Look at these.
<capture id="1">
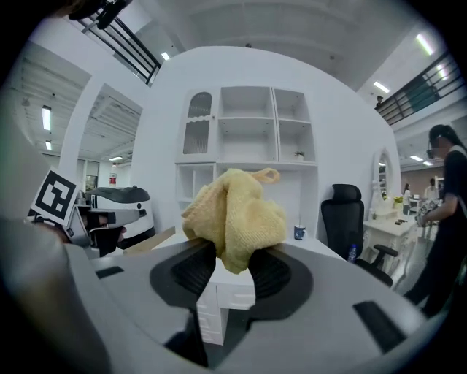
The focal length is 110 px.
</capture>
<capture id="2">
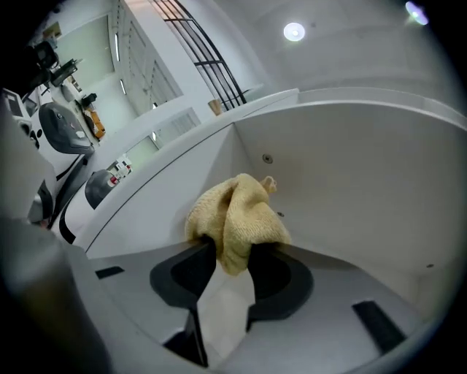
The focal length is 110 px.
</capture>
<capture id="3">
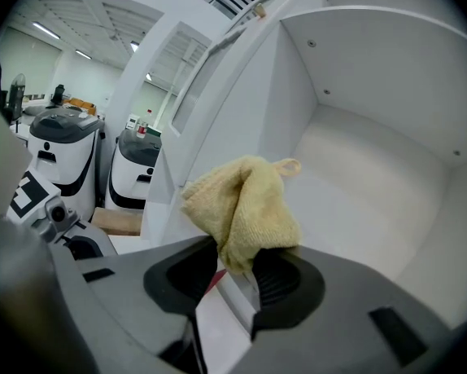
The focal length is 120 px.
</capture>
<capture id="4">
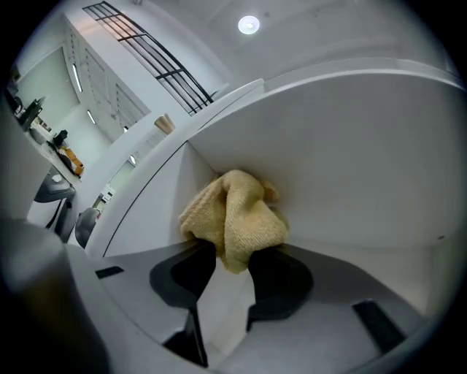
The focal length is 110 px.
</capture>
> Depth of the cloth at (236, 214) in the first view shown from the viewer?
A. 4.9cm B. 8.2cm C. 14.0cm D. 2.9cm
B
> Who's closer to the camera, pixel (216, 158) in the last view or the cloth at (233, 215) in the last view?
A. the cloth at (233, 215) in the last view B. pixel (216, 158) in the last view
A
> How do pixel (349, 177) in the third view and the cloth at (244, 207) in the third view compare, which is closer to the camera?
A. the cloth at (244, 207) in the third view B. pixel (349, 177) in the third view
A
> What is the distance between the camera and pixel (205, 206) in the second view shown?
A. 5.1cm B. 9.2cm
B
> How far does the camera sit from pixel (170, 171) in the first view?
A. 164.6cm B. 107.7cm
B
